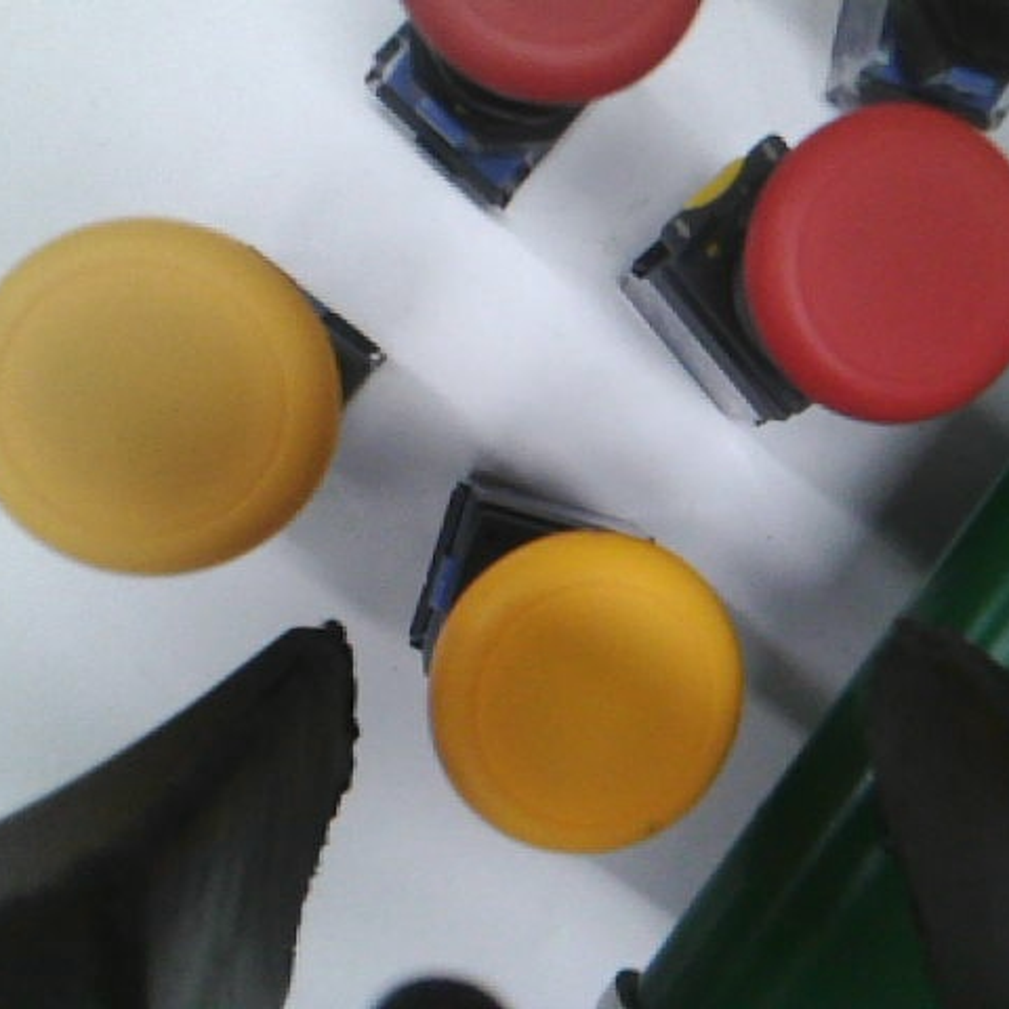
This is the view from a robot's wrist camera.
If the yellow button at (585, 671) tows the red button at (894, 257) behind it, which way is the pair heading in the image, right or left?
Answer: left
If a banner gradually covered the image from the bottom up, which of the yellow button at (585, 671) or the red button at (894, 257) would be hidden first?
Answer: the yellow button
If this image had been mistakenly mirrored left-to-right, on which side of the yellow button at (585, 671) would the red button at (894, 257) appear, right or left?
Answer: left
Using top-left origin pixel coordinates, which of the yellow button at (585, 671) or the red button at (894, 257) has the maximum vertical coordinate?
Answer: the yellow button
